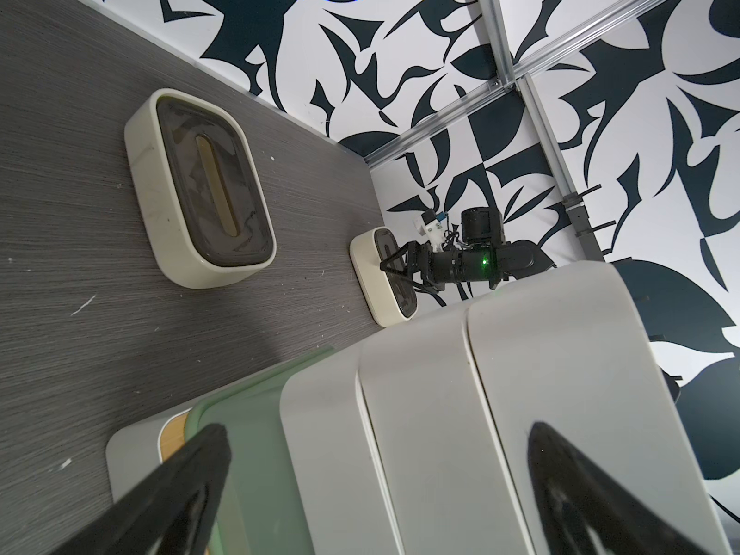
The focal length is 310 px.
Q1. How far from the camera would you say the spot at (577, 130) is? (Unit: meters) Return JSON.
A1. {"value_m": 0.720}

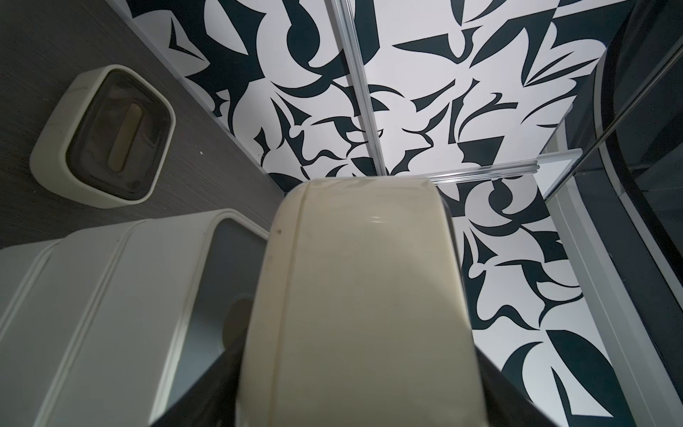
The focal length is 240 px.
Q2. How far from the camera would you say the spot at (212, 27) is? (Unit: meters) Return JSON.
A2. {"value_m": 0.492}

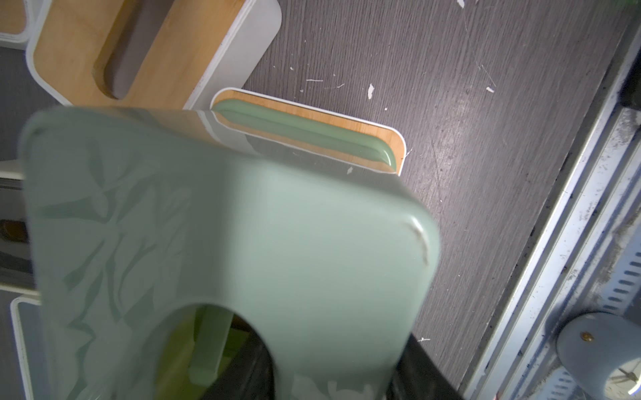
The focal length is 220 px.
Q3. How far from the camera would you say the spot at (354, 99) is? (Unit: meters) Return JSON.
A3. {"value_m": 0.228}

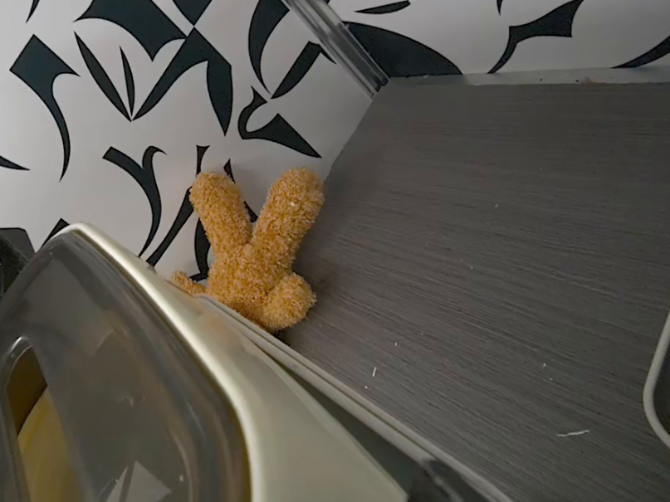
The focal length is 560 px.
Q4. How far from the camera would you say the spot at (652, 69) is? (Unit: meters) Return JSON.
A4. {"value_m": 0.697}

